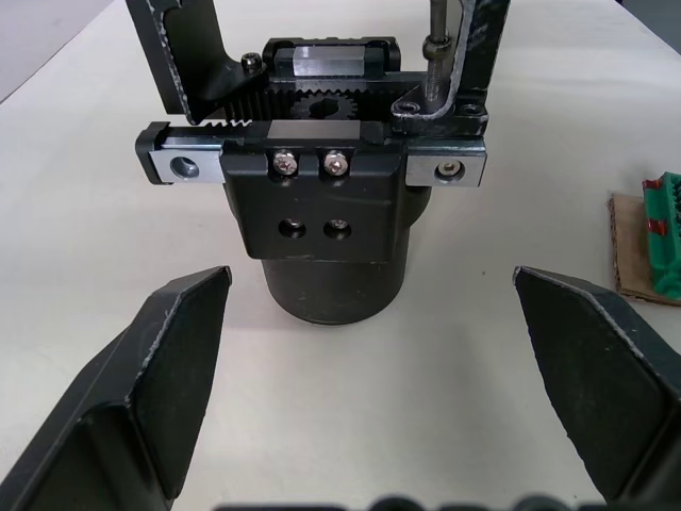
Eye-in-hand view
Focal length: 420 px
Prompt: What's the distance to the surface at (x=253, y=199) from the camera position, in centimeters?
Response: about 8.5 centimeters

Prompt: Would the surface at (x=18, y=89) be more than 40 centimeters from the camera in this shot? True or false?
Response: false

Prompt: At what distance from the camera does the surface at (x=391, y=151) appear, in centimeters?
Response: about 8.0 centimeters

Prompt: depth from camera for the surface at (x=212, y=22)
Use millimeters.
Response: about 93 millimeters

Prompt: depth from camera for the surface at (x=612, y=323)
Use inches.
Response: about 2.7 inches

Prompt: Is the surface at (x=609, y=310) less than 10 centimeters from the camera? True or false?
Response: true

